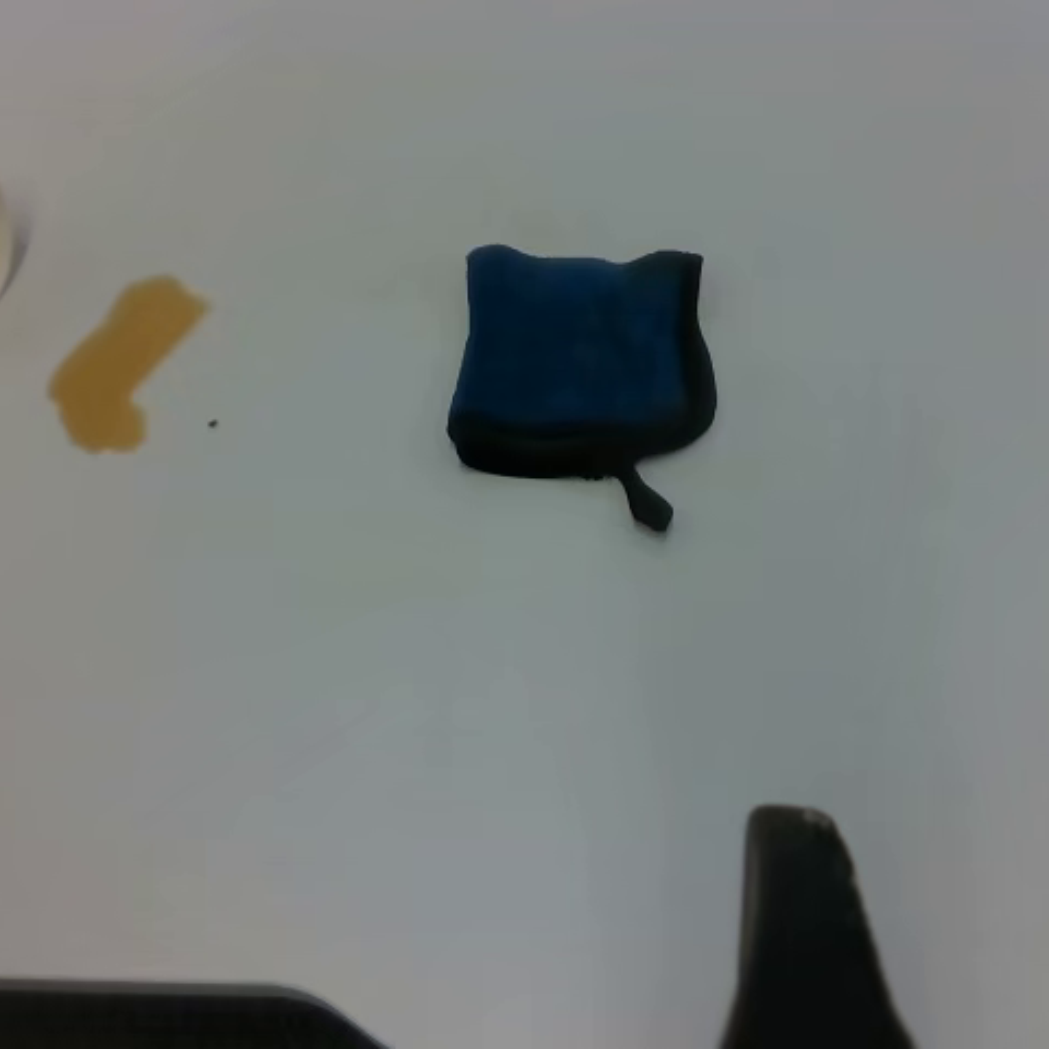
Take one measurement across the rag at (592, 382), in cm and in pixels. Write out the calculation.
Real size: about 11.4 cm
Edges: (460, 367), (716, 397)
Apparent size = sqrt((716 - 460)^2 + (397 - 367)^2) = 258 px
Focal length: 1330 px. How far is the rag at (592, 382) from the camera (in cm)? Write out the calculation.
Depth = focal length * real size / apparent size = 1330 * 11.4 / 258 = 58.8 cm
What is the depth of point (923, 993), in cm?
44.9
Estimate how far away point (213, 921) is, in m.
0.472
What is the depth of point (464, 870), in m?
0.478
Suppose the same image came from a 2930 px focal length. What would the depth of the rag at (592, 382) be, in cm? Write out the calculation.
Depth = focal length * real size / apparent size = 2930 * 11.4 / 258 = 129.5 cm
